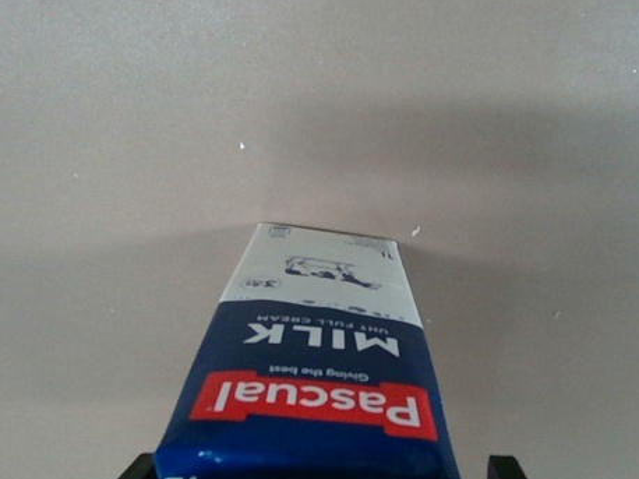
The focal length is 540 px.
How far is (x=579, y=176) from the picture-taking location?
281 millimetres

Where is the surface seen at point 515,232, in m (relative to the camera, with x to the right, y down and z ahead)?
(0.108, -0.004, 0.290)

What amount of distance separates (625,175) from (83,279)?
0.980 ft

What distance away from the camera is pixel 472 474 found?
33.8cm

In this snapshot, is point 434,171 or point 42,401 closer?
point 434,171

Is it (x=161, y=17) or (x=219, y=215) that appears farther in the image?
(x=219, y=215)

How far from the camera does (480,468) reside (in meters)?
0.34

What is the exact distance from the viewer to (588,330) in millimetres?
306

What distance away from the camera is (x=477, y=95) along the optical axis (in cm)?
27.1

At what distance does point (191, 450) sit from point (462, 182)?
21.3cm

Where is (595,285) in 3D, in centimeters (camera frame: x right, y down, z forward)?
(15.9, 2.6, 29.8)

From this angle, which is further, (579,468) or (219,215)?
(579,468)

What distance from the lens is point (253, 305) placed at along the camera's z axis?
184 mm

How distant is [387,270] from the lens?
0.24 meters

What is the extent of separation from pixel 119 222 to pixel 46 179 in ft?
0.13

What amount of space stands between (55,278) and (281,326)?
0.616 feet

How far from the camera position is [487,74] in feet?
0.88

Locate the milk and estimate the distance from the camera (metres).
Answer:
[316,430], 0.118 metres
